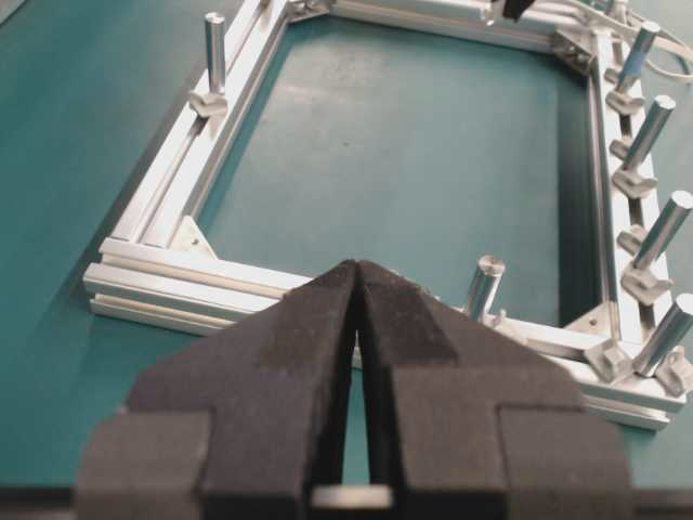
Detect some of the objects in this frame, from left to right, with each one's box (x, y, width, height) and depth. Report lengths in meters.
- aluminum frame: [83, 0, 604, 429]; 0.358 m
- metal rod: [205, 12, 20, 82]; 0.412 m
- metal rod: [465, 255, 41, 67]; 0.311 m
- white cable: [535, 0, 158, 83]; 0.583 m
- metal rod: [615, 21, 46, 72]; 0.473 m
- metal rod: [623, 95, 53, 75]; 0.390 m
- metal rod: [632, 191, 61, 79]; 0.341 m
- metal rod: [633, 294, 60, 83]; 0.302 m

